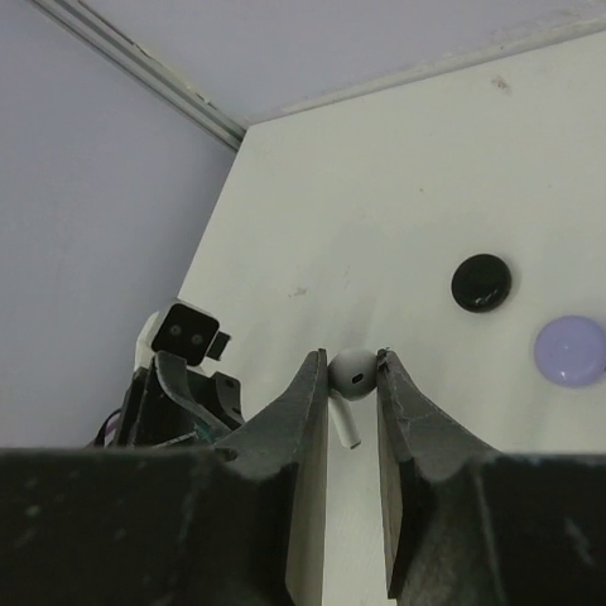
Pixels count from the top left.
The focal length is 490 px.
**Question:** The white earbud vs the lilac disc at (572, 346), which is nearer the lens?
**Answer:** The white earbud

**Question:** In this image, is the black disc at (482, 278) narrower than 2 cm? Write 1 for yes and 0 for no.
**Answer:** 0

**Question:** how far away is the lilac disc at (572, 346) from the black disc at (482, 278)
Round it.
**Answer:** 9 cm

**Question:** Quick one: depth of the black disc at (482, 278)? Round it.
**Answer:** 39 cm

